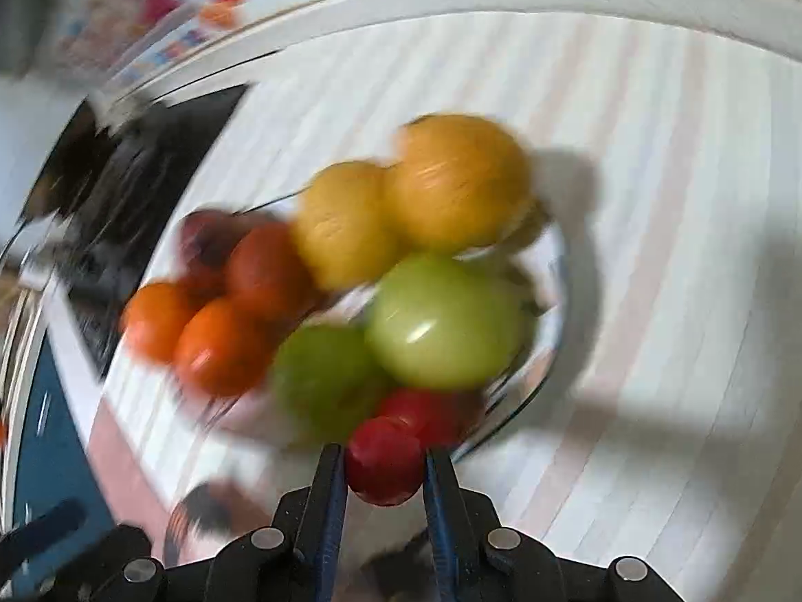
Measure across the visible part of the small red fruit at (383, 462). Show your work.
Real size ≈ 2.5 cm
Opposite edges: (382, 506), (386, 418)
Size in pixels = sqrt((386 - 382)^2 + (506 - 418)^2) = 88 px
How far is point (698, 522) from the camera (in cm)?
13.8
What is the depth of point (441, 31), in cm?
29.4
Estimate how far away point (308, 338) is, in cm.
19.9
